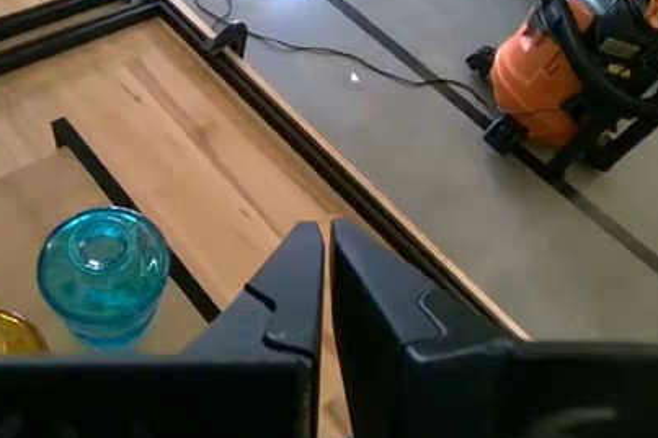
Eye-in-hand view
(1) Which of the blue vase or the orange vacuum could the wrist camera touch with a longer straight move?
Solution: the orange vacuum
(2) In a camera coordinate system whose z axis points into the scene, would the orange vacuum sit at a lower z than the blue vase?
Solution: no
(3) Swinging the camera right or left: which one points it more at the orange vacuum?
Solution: right
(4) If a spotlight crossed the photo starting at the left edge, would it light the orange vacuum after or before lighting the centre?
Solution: after
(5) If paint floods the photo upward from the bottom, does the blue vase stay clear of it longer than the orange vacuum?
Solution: no
